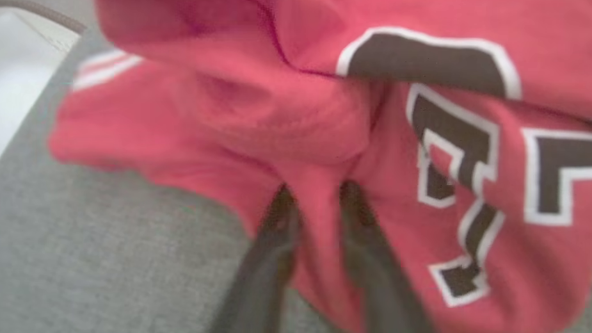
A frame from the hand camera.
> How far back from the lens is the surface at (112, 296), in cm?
Roughly 10.2 cm.
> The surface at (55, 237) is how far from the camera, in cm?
Roughly 11.0 cm.
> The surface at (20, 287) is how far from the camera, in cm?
Roughly 10.5 cm.
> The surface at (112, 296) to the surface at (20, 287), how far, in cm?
Roughly 3.3 cm.
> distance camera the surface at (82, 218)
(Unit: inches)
Roughly 4.4 in.
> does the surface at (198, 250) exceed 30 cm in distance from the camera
No.
